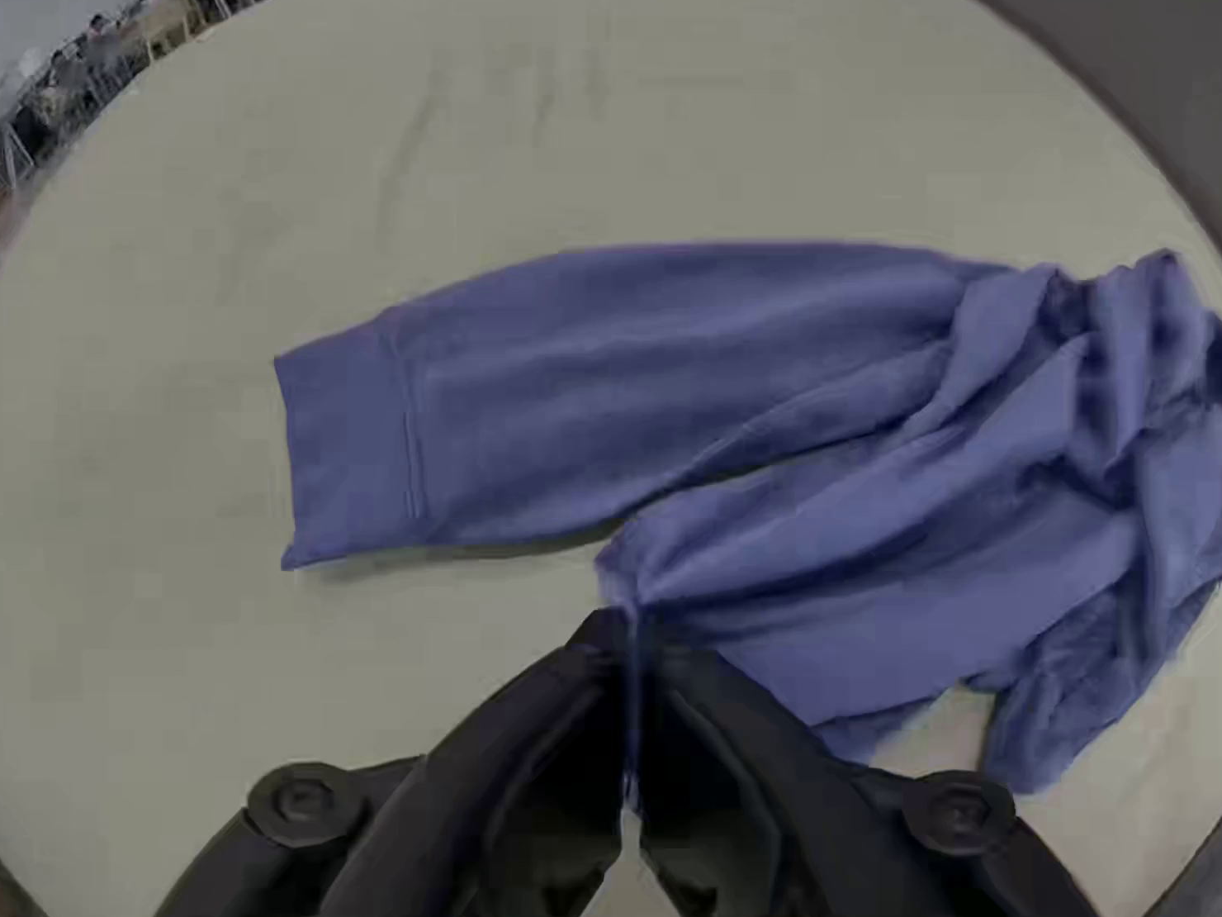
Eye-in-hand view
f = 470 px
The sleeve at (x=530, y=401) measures 3.7 inches across.
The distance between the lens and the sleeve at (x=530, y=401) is 6.3 inches.
